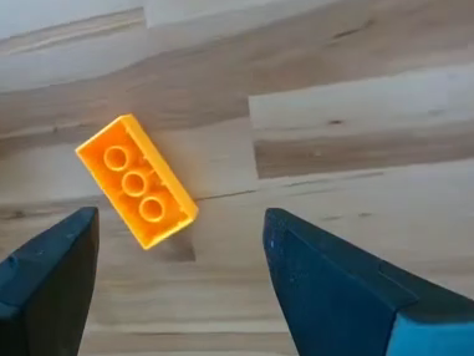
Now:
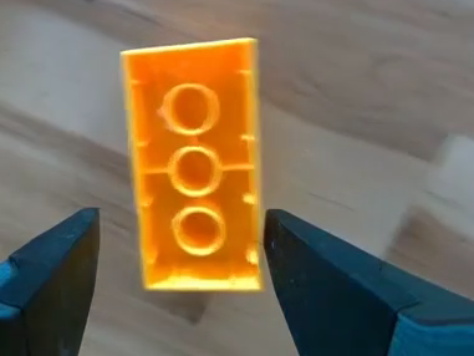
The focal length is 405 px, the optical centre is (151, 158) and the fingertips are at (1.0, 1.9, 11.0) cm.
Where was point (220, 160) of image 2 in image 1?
[142, 173]
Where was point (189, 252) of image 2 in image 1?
[154, 221]
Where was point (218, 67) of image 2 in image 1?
[118, 134]
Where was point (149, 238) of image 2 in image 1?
[129, 223]
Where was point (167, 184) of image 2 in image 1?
[127, 196]
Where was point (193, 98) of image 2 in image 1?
[116, 153]
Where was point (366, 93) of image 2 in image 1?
[198, 103]
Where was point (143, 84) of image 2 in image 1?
[91, 158]
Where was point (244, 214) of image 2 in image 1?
[166, 191]
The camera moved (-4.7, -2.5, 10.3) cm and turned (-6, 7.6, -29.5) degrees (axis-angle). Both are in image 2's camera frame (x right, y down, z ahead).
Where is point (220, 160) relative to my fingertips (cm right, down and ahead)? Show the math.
In image 1: (142, 173)
Lens distortion: small
With the camera's turn undone = (142, 173) rotated by (6, -7.6, 29.5) degrees = (94, 112)
Shift in x = 94 - 220 = -126 px
Pixels from centre = 94 - 151 = -57 px
Depth = (focal length * move right - pixels from centre * move ahead) / shift = (405 * (-4.7) - (-57) * 10.3) / (-126) = (-1903.5 - (-587.1)) / (-126) = -1316.4 / (-126) = 10.4 cm
Right of the camera = (x - centre x) * depth / focal length = (220 - 151) * 10.4 / 405 = 1.8 cm
Down from the camera = (y - centre y) * depth / focal length = (160 - 158) * 10.4 / 405 = 0.1 cm
From the fingertips = (right, down, depth) - fingertips = (1.8, 0.1, 10.4) - (1.0, 1.9, 11.0) = (0.8, -1.8, -0.6) cm
Between the fingers? no
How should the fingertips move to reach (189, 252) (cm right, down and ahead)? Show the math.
In image 1: (154, 221)
Lens distortion: small
With the camera's turn undone = (154, 221) rotated by (6, -7.6, 29.5) degrees = (82, 160)
Shift in x = 82 - 189 = -107 px
Pixels from centre = 82 - 151 = -69 px
Depth = (focal length * move right - pixels from centre * move ahead) / shift = (405 * (-4.7) - (-69) * 10.3) / (-107) = (-1903.5 - (-710.7)) / (-107) = -1192.8 / (-107) = 11.1 cm
Right of the camera = (x - centre x) * depth / focal length = (189 - 151) * 11.1 / 405 = 1.0 cm
Down from the camera = (y - centre y) * depth / focal length = (252 - 158) * 11.1 / 405 = 2.6 cm
From the fingertips = (right, down, depth) - fingertips = (1.0, 2.6, 11.1) - (1.0, 1.9, 11.0) = (0.0, 0.7, 0.1) cm
Between the fingers? yes
